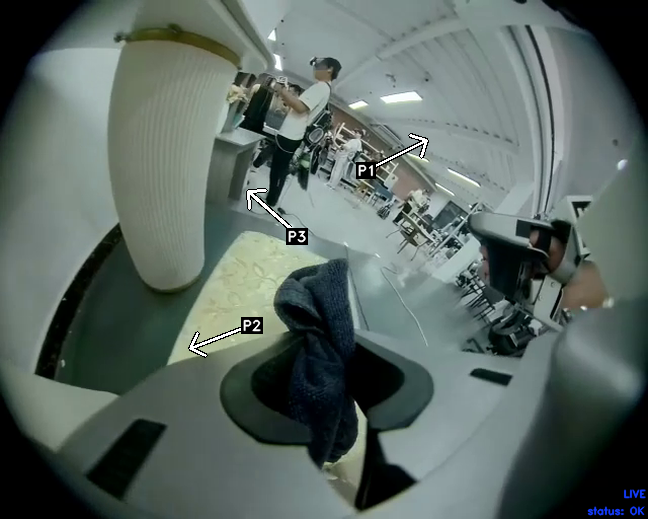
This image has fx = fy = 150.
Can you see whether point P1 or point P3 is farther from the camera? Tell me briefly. As for point P1 and point P3, the farther away is point P1.
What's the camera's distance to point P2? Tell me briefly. The estimated depth of point P2 from the camera is 0.11 m.
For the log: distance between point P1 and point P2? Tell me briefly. The distance from point P1 to point P2 is 6.07 m.
